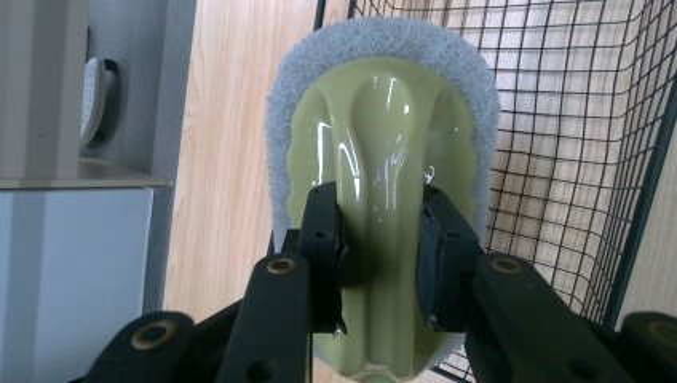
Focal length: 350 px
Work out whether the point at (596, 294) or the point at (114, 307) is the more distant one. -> point at (114, 307)
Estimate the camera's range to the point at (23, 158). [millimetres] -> 1012
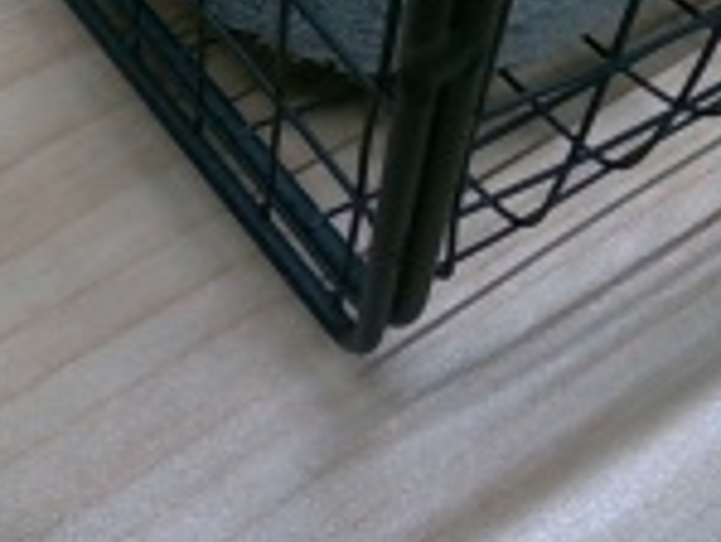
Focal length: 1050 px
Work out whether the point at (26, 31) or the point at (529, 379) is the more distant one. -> point at (26, 31)
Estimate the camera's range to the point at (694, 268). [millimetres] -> 120
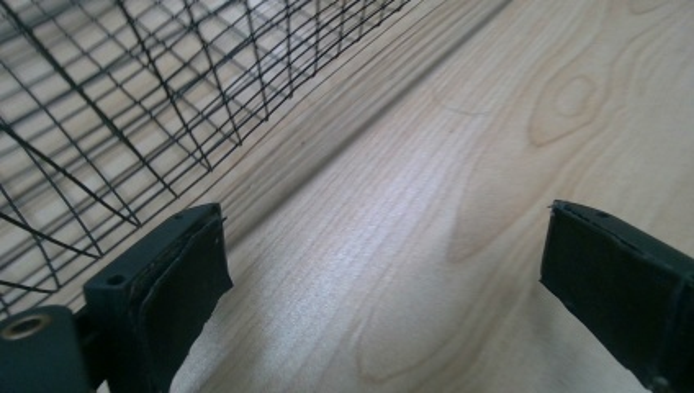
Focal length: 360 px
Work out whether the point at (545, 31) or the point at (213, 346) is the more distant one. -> point at (545, 31)
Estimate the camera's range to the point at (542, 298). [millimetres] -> 111
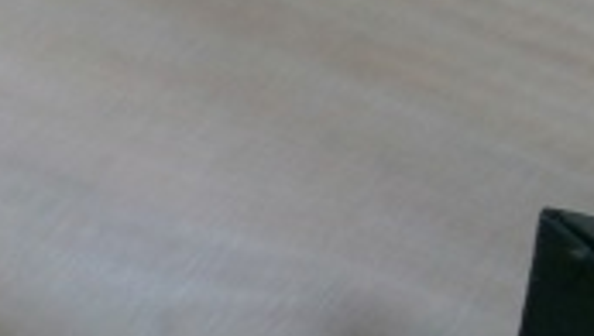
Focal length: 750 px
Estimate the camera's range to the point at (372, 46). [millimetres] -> 148
